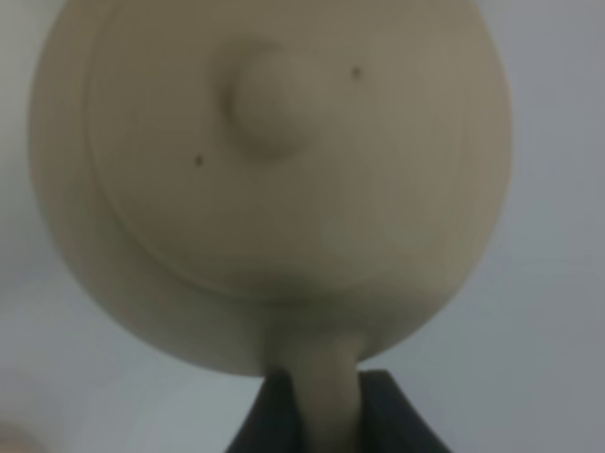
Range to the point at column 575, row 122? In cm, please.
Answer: Maybe 30.5cm.
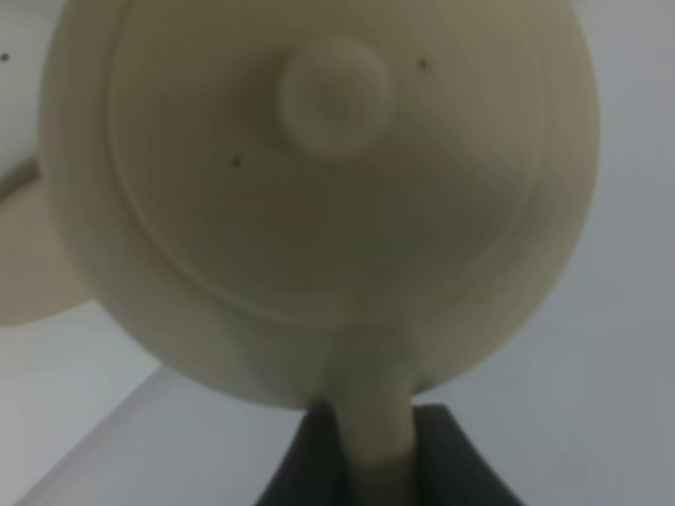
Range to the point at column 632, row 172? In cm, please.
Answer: Maybe 46.0cm.
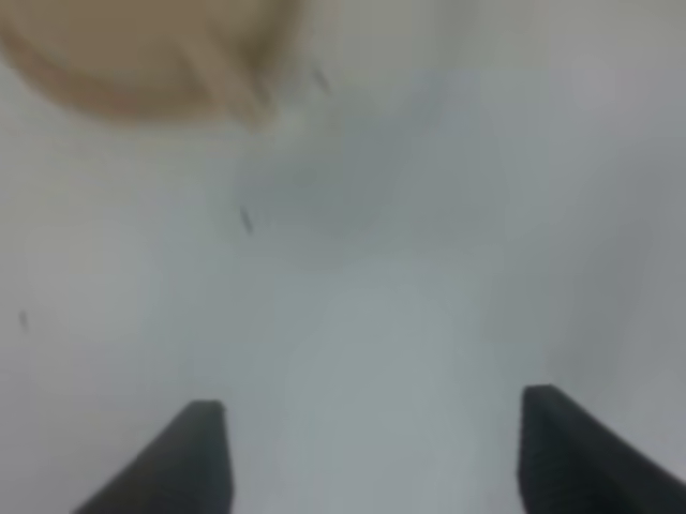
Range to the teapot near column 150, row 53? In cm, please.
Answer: Maybe 22.8cm.
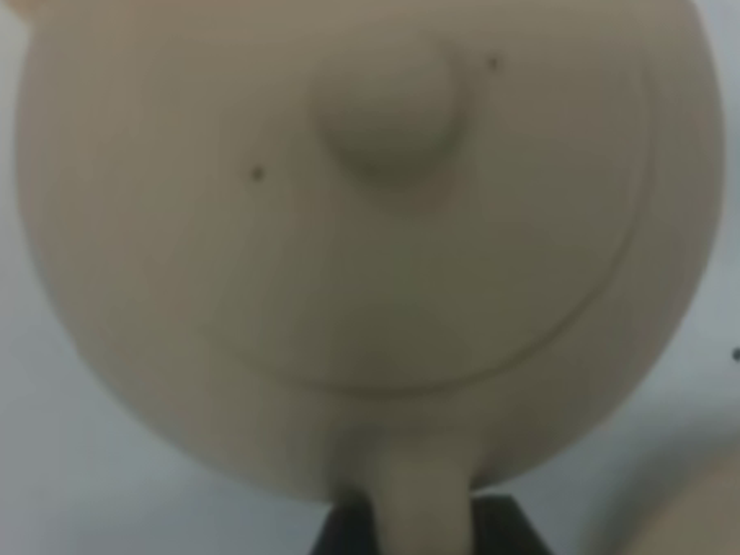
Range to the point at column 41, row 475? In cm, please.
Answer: Maybe 19.2cm.
